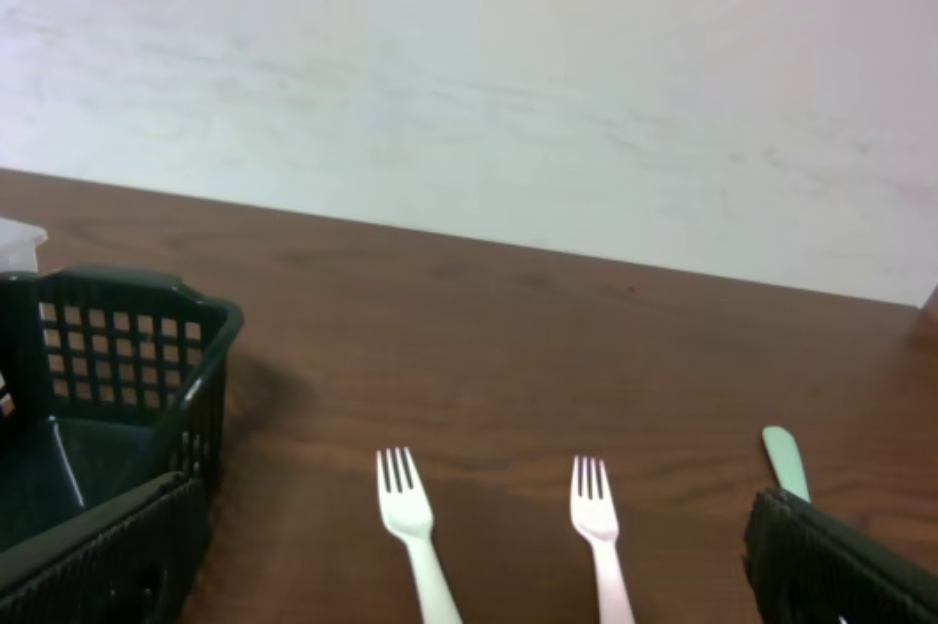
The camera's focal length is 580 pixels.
The gripper's remaining advance to be level with the fork @ x=403, y=504 is 16.5 centimetres.
The horizontal offset in the image from the tool tip to the fork @ x=403, y=504 is 3.7 centimetres left.
The side-to-side move that centers the gripper on the basket @ x=70, y=360 is 21.3 centimetres left.
Seen from the camera, the basket @ x=70, y=360 lies at a depth of 30.1 centimetres.
